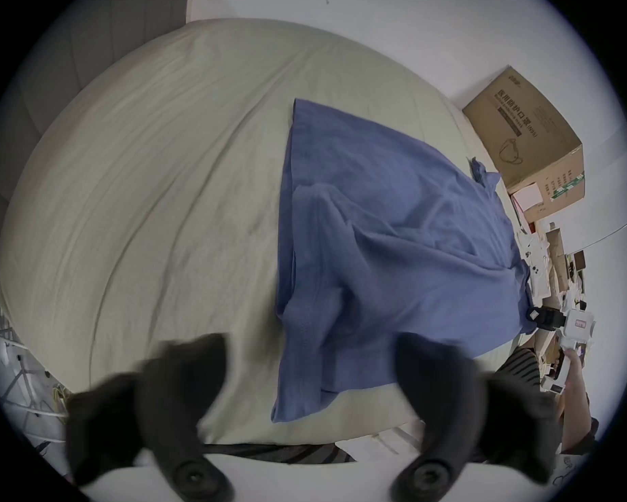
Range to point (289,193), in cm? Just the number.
16.3
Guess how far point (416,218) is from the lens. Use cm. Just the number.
20.2
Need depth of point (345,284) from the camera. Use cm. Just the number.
14.8
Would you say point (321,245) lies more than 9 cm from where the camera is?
Yes.
